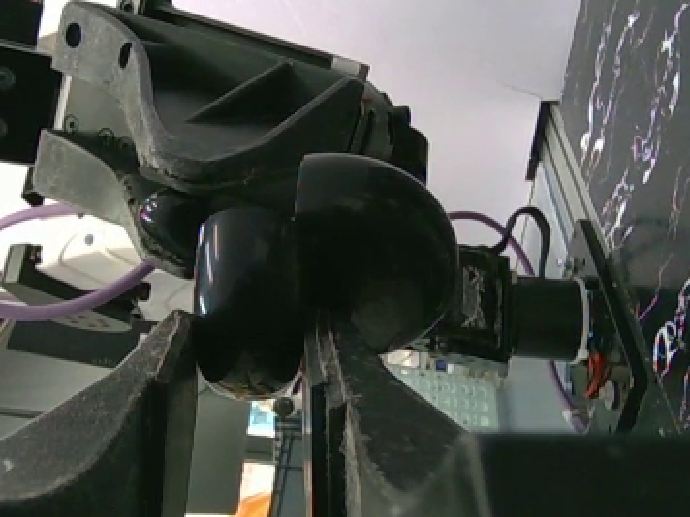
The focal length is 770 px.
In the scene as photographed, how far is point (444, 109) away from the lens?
2.675 ft

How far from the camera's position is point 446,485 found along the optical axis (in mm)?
42

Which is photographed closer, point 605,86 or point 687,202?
point 687,202

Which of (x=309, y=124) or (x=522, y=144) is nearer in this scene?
(x=309, y=124)

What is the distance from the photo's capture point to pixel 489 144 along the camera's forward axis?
836 mm

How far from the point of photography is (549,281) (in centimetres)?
58.0

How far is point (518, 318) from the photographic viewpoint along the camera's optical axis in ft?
1.847

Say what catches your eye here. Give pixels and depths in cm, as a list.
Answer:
- charging case [344,239]: 13.3 cm

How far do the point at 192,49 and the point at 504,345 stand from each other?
39.5 centimetres

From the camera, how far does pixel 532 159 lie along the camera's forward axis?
0.843 meters

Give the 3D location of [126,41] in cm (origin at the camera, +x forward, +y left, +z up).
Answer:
(20.9, 6.1, 6.1)

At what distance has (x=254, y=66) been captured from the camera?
218 mm

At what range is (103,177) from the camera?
219 mm

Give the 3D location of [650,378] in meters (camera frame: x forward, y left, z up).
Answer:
(0.477, -0.185, -0.073)

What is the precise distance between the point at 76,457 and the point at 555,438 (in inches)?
2.14

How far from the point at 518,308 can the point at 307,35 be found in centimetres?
37.9

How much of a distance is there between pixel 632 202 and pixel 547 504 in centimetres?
53.1

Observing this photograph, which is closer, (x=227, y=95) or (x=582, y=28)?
(x=227, y=95)
